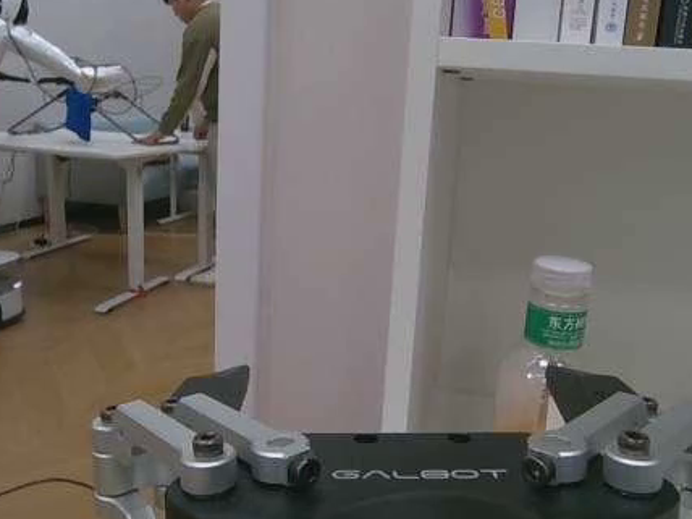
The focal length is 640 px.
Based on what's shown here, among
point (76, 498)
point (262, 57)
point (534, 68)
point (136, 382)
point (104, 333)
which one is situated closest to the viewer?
point (534, 68)

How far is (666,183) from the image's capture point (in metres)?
0.588

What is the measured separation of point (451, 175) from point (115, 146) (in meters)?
2.876

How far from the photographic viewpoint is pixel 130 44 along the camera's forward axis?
5.119 m

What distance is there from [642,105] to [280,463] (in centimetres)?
56.9

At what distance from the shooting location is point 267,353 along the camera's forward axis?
752mm

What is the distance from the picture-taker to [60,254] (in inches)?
148.23

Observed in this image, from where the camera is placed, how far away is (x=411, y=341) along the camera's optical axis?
43.3cm

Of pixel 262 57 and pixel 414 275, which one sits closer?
pixel 414 275

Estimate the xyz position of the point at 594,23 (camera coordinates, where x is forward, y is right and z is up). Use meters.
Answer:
(0.407, 0.164, 0.156)

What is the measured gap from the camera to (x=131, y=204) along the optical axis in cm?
304.7

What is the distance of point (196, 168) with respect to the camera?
519.4 cm

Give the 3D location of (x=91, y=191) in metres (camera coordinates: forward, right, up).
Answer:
(4.386, -1.745, 0.469)

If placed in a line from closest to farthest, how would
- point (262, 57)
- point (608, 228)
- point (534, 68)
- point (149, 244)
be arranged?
point (534, 68) < point (608, 228) < point (262, 57) < point (149, 244)

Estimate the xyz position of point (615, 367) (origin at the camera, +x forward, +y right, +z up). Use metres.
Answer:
(0.639, 0.273, -0.110)

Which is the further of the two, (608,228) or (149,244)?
(149,244)

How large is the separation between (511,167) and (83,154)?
2708 mm

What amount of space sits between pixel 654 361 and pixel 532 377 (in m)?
0.264

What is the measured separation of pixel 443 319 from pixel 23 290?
3001mm

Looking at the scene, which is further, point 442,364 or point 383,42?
point 442,364

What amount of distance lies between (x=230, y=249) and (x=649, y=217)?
1.445ft

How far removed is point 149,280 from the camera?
341.8 cm

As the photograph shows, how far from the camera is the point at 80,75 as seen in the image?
2.765 m
